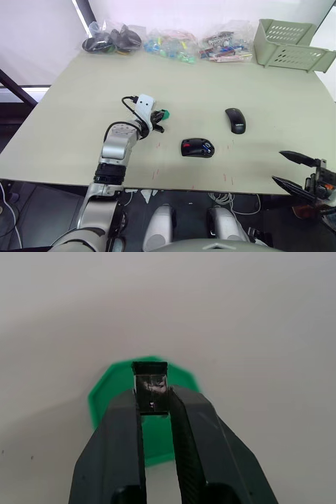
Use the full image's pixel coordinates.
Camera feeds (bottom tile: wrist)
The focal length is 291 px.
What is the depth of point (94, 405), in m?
0.12
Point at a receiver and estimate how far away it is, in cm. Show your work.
Location: (150, 387)
Endpoints: (134, 388), (168, 388)
Size in the image = 168 - 134 = 34 px
Actual size ~ 1.1 cm
Depth = focal length * actual size / size in the image = 291 * 1.1 / 34 = 9.4 cm
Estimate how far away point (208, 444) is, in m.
0.07
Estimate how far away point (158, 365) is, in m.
0.10
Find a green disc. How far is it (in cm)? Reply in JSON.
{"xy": [103, 390], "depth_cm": 12.0}
